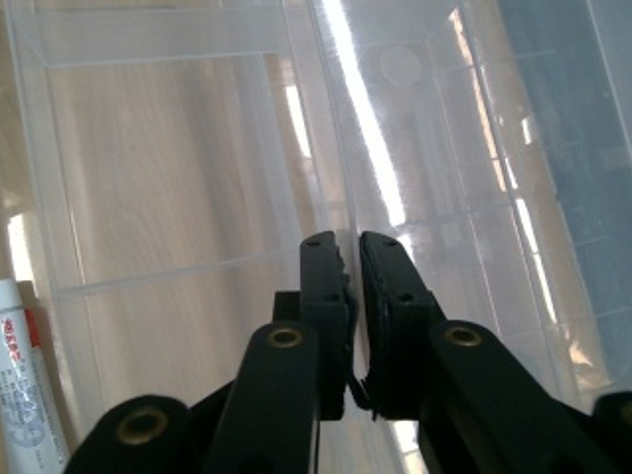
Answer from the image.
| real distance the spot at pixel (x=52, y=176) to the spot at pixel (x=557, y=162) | 35.8 cm. |
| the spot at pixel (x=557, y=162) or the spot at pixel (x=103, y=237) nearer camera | The spot at pixel (x=103, y=237). |
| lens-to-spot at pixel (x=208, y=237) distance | 27.4 cm. |
